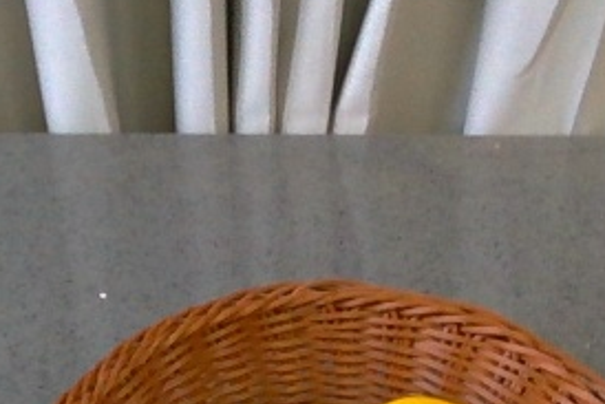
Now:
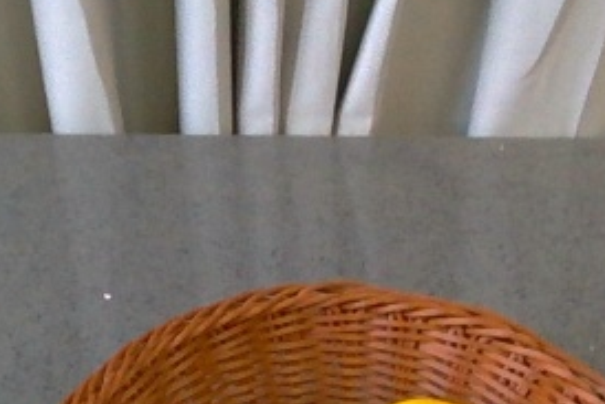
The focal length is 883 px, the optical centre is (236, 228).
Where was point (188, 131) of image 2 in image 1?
[184, 130]
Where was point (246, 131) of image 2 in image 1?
[242, 130]
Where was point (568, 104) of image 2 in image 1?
[564, 102]
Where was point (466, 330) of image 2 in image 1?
[461, 327]
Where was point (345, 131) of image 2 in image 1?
[341, 129]
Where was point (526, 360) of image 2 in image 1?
[521, 358]
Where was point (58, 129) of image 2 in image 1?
[54, 128]
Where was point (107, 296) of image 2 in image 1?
[102, 295]
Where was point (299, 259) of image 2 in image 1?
[295, 258]
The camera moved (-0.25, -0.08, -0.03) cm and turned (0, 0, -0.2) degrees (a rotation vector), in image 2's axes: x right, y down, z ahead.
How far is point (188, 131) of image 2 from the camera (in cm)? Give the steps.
In image 1: (184, 130)
Lens distortion: small
Without the rotation = (184, 130) rotated by (0, 0, 0.2) degrees = (184, 130)
Disparity in x = 184 − 188 = -4 px, too small to triangulate
Estimated depth ≈ 66.5 cm
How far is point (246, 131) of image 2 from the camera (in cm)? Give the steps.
In image 1: (242, 130)
Lens distortion: small
Without the rotation = (242, 130) rotated by (0, 0, 0.2) degrees = (242, 130)
Disparity in x = 242 − 246 = -4 px, too small to triangulate
Estimated depth ≈ 66.1 cm
